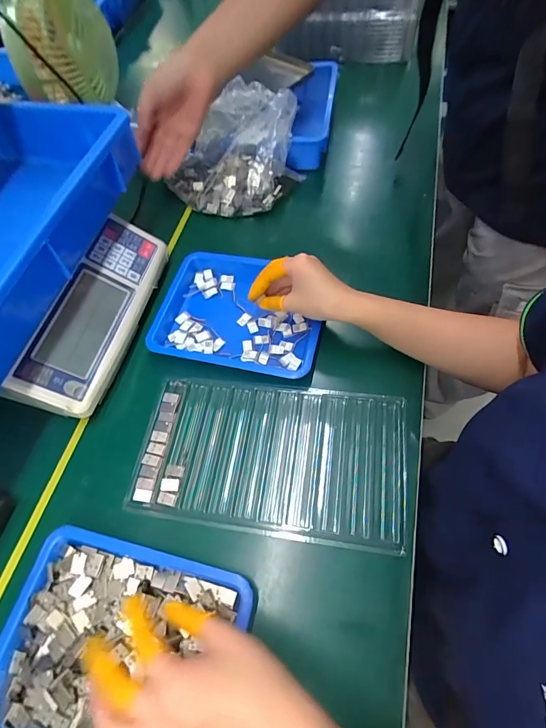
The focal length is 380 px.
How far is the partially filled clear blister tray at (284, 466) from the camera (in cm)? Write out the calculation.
Edges: (146, 440), (408, 482)
True span ~ 29.5 cm
Apparent span = sqrt((408 - 146)**2 + (482 - 440)**2) = 265 px
Distance = focal length * true span / apparent span = 380 * 29.5 / 265 = 42.3 cm
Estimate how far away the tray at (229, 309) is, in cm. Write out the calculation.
Edges: (164, 297), (321, 329)
True span ~ 21.5 cm
Apparent span = sqrt((321 - 164)**2 + (329 - 297)**2) = 160 px
Distance = focal length * true span / apparent span = 380 * 21.5 / 160 = 51.1 cm
